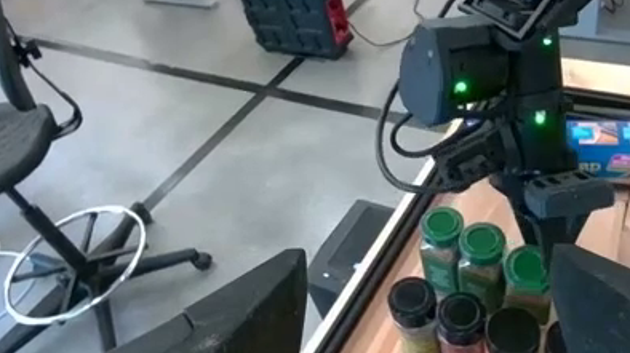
Relative to the camera, the spot at pixel (x=107, y=162) sits at a depth of 247 cm.
Looking at the spot at pixel (x=311, y=194) and the green-lidded jars at (x=480, y=246), the one further back is the spot at pixel (x=311, y=194).
The depth at the spot at pixel (x=152, y=246) is 200 cm.
The depth of the spot at pixel (x=104, y=171) exceeds that of the spot at pixel (x=247, y=347) by 235 cm.
Measured in 3D, the distance from the green-lidded jars at (x=480, y=246) to the spot at pixel (x=311, y=194) is 152 cm.
From where the picture was taken, the spot at pixel (x=382, y=75) is about 246 cm away.
